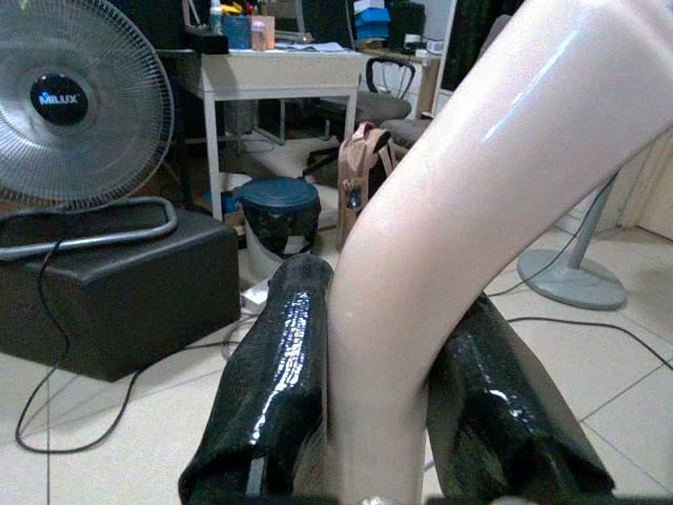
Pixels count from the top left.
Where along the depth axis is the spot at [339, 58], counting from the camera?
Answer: 119.7 centimeters
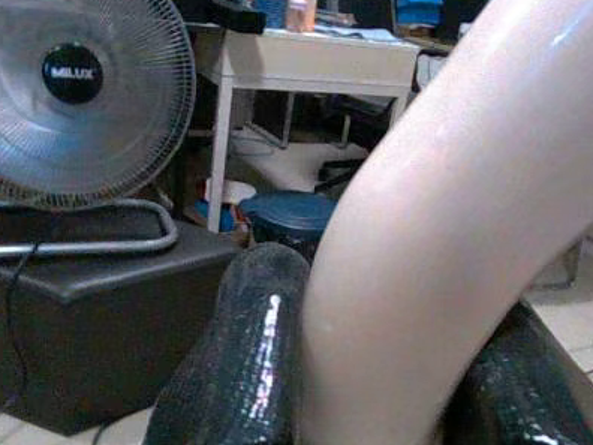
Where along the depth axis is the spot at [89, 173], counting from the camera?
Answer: 93.4 centimeters
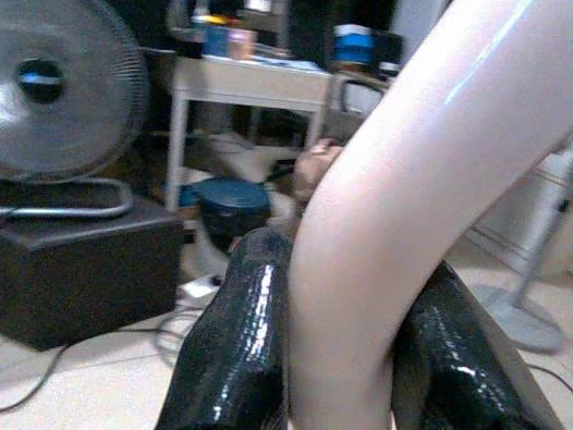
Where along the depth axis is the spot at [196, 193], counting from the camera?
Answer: 120.0 centimeters
